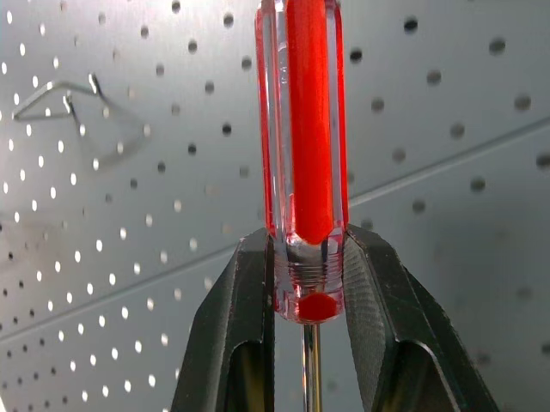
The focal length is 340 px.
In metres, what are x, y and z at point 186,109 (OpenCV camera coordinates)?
(-0.052, -0.059, 0.203)

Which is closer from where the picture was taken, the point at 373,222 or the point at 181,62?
the point at 373,222

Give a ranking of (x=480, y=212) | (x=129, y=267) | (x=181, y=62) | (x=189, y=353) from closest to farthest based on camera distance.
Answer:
(x=189, y=353)
(x=480, y=212)
(x=181, y=62)
(x=129, y=267)

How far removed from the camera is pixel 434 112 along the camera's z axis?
0.153m

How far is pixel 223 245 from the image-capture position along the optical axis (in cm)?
20.5

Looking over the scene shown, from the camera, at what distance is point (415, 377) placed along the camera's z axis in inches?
2.34

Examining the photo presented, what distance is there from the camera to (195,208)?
0.209 meters

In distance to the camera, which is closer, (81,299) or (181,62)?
(181,62)

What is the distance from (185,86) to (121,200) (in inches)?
3.58

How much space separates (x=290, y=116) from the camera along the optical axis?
8.7cm

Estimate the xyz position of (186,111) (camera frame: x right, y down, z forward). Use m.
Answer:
(-0.052, -0.058, 0.203)

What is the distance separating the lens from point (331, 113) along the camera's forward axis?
0.288 ft

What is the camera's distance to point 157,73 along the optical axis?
208 mm

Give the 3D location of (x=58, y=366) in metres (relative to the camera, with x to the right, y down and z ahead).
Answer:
(-0.182, 0.137, 0.283)

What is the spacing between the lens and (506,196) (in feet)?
0.476

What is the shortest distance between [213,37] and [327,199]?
14.5 cm

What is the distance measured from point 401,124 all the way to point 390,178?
26 mm

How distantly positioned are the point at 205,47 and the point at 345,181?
0.142 meters

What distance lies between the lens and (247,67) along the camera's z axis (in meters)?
0.185

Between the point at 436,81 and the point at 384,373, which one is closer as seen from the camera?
the point at 384,373

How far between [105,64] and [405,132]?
0.195 metres

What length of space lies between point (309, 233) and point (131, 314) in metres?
0.199

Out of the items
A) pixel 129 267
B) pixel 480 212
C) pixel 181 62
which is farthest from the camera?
pixel 129 267
